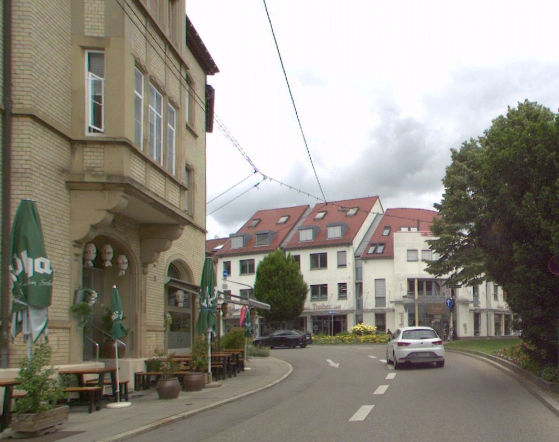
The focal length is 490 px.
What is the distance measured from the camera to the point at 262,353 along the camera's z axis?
28.1m

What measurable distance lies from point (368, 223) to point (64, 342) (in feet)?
146

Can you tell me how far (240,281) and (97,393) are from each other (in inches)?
1811

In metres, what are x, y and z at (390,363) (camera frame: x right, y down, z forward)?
(4.12, 5.30, 18.15)

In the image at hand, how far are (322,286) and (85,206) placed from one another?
136 ft

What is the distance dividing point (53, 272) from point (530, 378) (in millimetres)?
9312

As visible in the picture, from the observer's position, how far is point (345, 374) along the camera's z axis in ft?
50.6

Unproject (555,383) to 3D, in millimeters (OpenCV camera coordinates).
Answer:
(5243, 2987, 8196)

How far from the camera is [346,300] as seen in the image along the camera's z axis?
49.5m

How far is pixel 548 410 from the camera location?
268 inches

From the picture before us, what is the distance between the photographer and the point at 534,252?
9191mm

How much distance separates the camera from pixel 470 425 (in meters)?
6.36

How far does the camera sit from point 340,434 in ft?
22.1

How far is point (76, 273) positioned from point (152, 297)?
343 cm

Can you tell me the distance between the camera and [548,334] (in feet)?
29.9

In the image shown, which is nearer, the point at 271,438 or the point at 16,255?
the point at 271,438

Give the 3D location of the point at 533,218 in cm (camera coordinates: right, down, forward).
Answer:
(459, -19, 834)

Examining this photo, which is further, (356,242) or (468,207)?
(356,242)

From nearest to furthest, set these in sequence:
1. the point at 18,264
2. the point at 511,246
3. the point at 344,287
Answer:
the point at 18,264 < the point at 511,246 < the point at 344,287

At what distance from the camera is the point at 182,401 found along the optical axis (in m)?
11.2

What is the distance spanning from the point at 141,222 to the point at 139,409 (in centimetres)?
579

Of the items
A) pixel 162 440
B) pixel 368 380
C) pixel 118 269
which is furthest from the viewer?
pixel 118 269

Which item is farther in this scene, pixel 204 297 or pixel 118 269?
pixel 204 297
